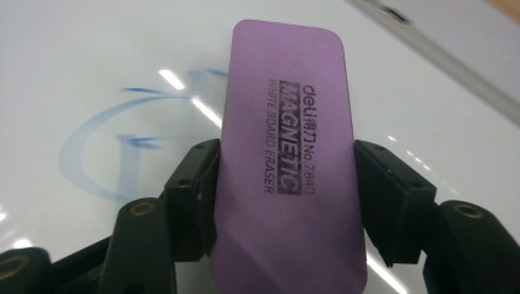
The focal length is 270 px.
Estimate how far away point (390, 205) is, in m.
0.07
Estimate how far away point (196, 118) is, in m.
0.12
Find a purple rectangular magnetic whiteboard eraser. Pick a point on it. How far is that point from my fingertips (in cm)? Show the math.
Where the fingertips would meet: pixel (280, 162), depth ≈ 11.2 cm
Purple rectangular magnetic whiteboard eraser: pixel (290, 246), depth ≈ 7.7 cm
Forward = object depth − fingertip depth = 7.7 − 11.2 = -3.5 cm
Right of the fingertips ≈ 0.0 cm
Down from the fingertips ≈ 2.2 cm
Distance = √(forward² + right² + down²) = √((-3.5)² + 0.0² + 2.2²) = 4.1 cm
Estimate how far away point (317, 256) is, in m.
0.08
